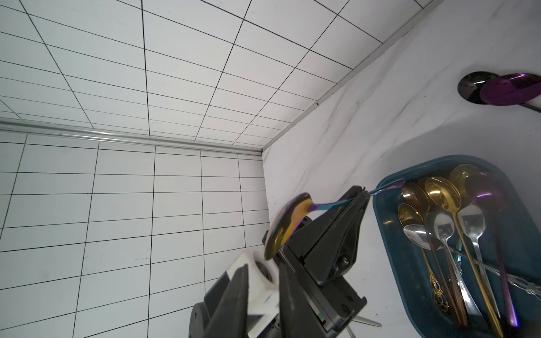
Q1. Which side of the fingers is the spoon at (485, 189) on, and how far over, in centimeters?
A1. It's 29.8 centimeters right.

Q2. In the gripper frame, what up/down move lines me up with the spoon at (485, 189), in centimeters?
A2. The gripper should go 4.8 centimeters down.

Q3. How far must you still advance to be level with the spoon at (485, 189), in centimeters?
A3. Roughly 15.5 centimeters.

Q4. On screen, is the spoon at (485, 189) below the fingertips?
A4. No.

